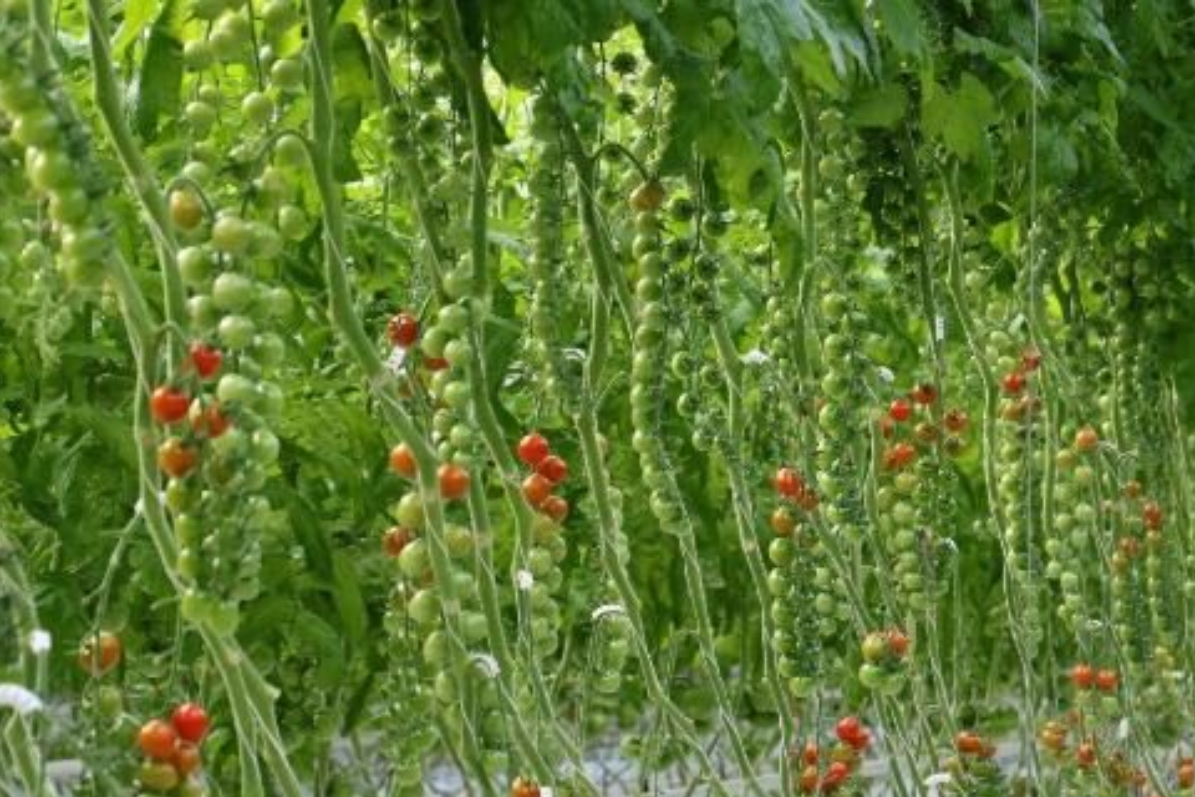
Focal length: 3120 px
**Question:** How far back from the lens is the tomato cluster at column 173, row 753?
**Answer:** 2.51m

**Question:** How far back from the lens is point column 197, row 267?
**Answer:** 2.51m

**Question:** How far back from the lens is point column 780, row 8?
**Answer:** 3.01m

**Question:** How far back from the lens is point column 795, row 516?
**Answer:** 3.63m

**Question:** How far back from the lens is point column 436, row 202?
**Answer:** 2.99m

